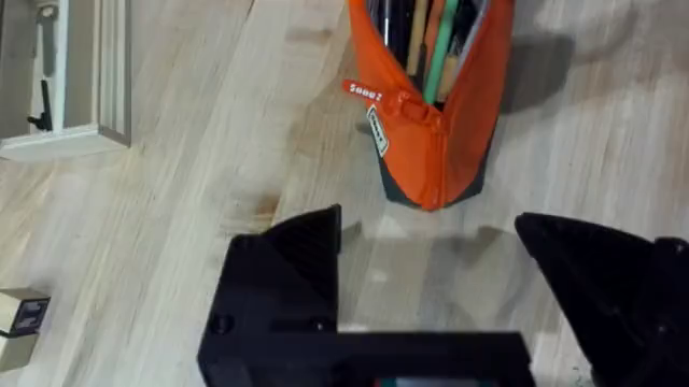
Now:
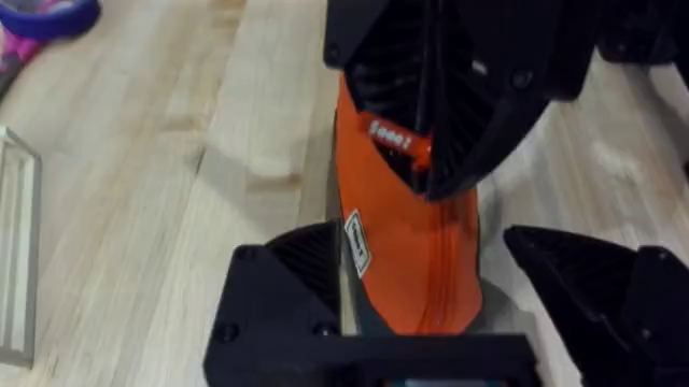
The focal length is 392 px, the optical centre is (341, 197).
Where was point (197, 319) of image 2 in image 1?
[232, 148]
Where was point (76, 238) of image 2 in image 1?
[154, 72]
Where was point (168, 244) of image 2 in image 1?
[217, 88]
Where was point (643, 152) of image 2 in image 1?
[663, 72]
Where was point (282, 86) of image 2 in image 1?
out of view
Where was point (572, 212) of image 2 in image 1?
[558, 119]
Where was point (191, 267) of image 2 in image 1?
[232, 109]
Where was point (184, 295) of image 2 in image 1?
[225, 129]
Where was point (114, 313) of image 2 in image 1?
[177, 133]
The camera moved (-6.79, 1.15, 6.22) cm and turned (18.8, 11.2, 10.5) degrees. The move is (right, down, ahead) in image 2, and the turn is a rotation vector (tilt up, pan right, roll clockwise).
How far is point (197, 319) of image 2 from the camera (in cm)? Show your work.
Same point in image 1: (232, 148)
Lens distortion: small
Without the rotation = (232, 148) rotated by (-18.8, -11.2, -10.5) degrees = (144, 310)
Parallax in x = 144 - 197 = -53 px
Pixels from centre = 144 - 341 = -197 px
Depth = (focal length × move right - pixels from centre × move ahead) / parallax = (392 × (-6.79) - (-197) × 6.22) / (-53) = (-2661.68 - (-1225.34)) / (-53) = -1436.34 / (-53) = 27.1 cm
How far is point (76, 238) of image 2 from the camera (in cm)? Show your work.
Same point in image 1: (154, 72)
Lens distortion: small
Without the rotation = (154, 72) rotated by (-18.8, -11.2, -10.5) degrees = (48, 244)
Parallax in x = 48 - 76 = -28 px
Pixels from centre = 48 - 341 = -293 px
Depth = (focal length × move right - pixels from centre × move ahead) / parallax = (392 × (-6.79) - (-293) × 6.22) / (-28) = (-2661.68 - (-1822.46)) / (-28) = -839.22 / (-28) = 30.0 cm
